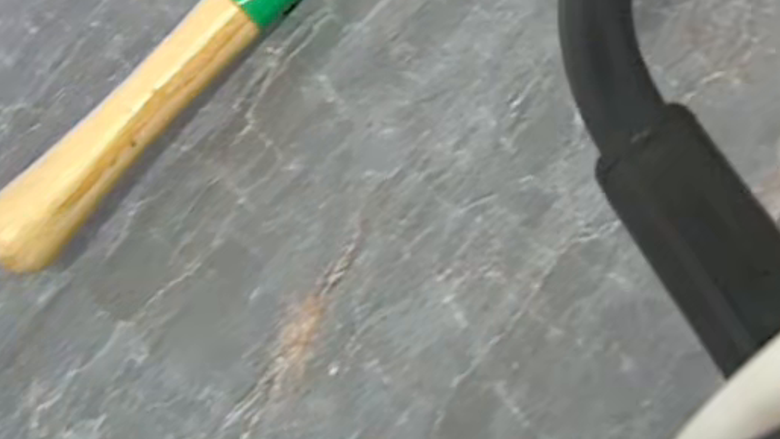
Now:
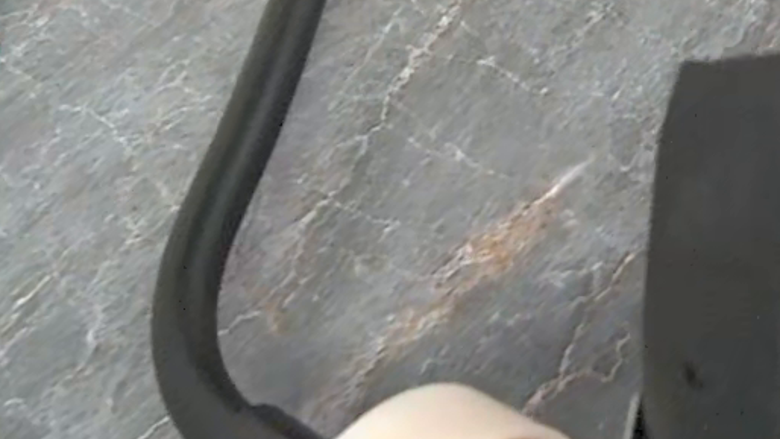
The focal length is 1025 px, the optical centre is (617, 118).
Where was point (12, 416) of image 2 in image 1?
[528, 190]
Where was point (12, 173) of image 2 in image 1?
[487, 10]
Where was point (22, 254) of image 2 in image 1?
[508, 68]
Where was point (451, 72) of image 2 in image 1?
out of view
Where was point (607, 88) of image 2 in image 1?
out of view
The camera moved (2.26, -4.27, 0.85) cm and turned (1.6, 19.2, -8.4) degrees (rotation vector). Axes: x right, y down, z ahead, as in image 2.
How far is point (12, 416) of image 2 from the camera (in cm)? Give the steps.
Match in image 1: (528, 190)
Lens distortion: small, but non-square pixels can throw off triangulation
Estimated depth ≈ 20.4 cm
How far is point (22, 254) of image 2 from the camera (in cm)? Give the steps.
Match in image 1: (508, 68)
Lens distortion: small, but non-square pixels can throw off triangulation
Estimated depth ≈ 22.4 cm
